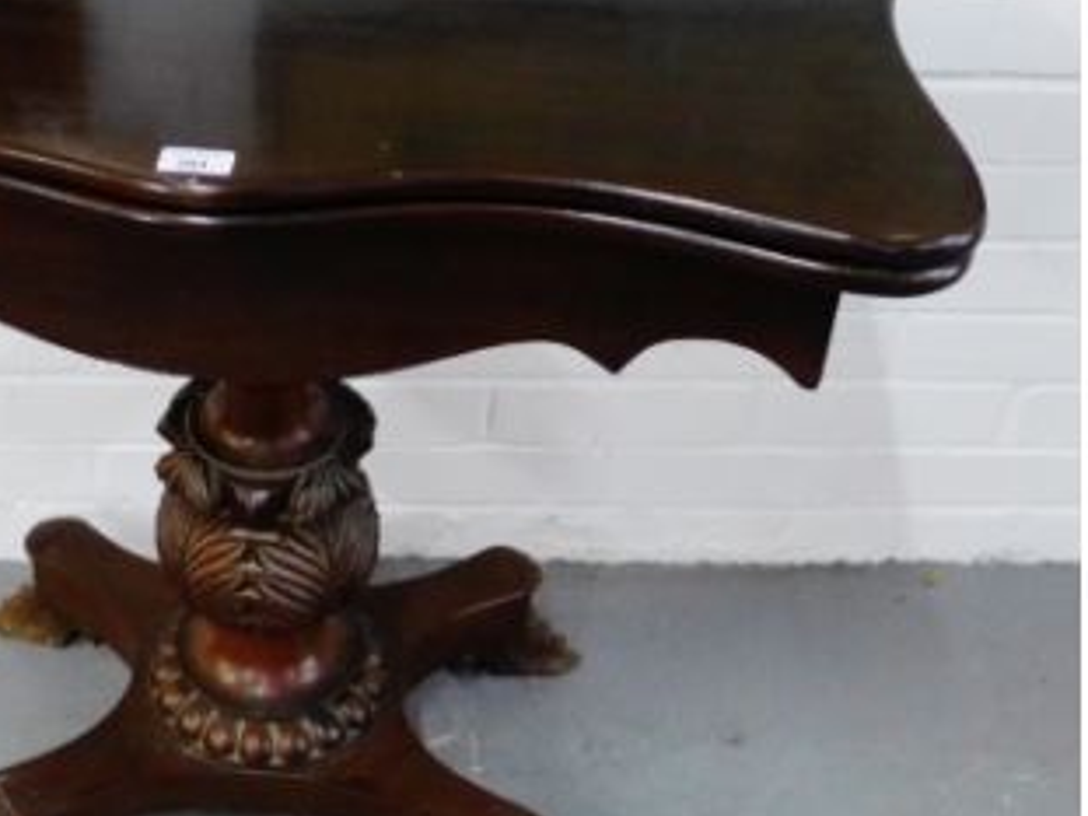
Input: check: width of the curved table leg near [470, 618] < 0.04 metres? Answer yes or no.
Output: no
Input: At what distance from the camera does the curved table leg near [470, 618] appear? Use meters.
Output: I'd estimate 1.96 metres.
